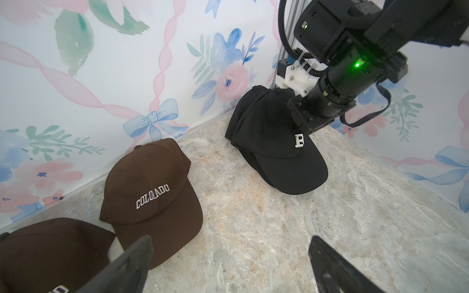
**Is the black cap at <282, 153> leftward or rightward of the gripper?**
Right

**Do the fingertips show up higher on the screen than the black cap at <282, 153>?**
No

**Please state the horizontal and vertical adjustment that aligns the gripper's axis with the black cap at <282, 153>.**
12.6 cm right / 10.4 cm down

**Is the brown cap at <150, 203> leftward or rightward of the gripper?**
Left

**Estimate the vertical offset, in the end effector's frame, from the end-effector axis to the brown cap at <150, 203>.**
14.2 cm down

